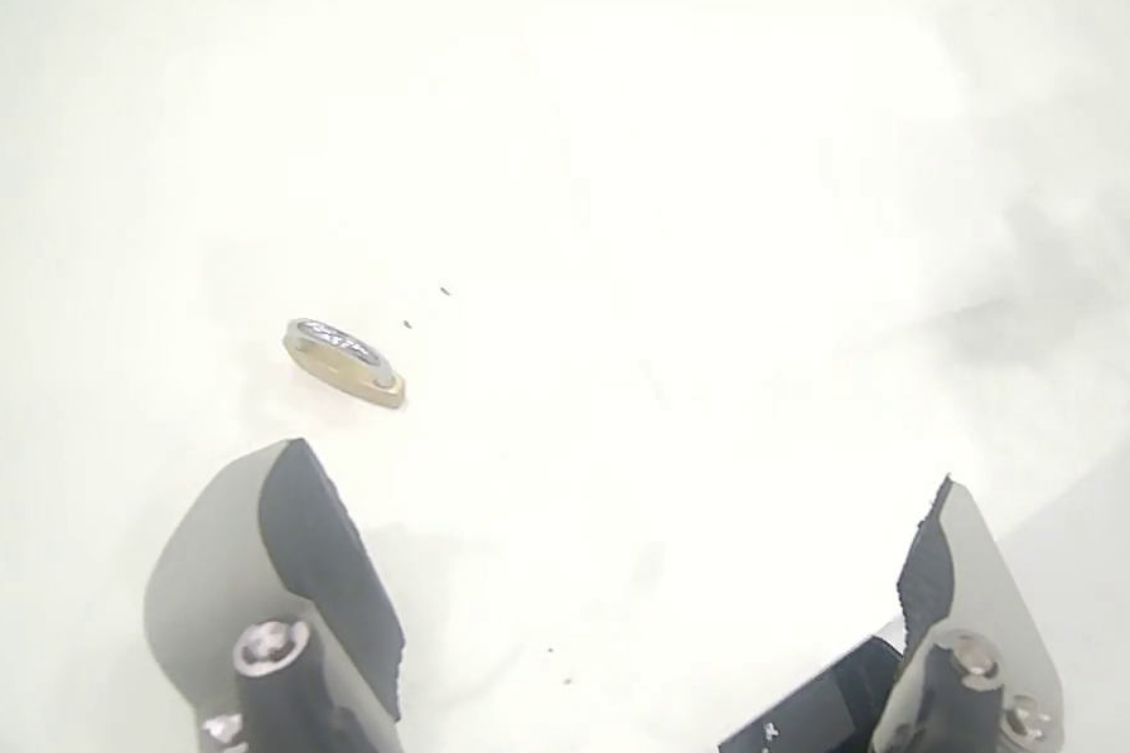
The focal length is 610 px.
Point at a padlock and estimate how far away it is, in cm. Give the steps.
Location: (344, 365)
Endpoints: (285, 332), (405, 392)
Size in pixels = √((405 - 285)² + (392 - 332)²) = 134 px
Physical size ≈ 5.1 cm
Depth = focal length · physical size / size in pixels = 610 · 5.1 / 134 = 23.2 cm
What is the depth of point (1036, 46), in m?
0.468
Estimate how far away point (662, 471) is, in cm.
31.0
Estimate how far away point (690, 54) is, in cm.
34.1
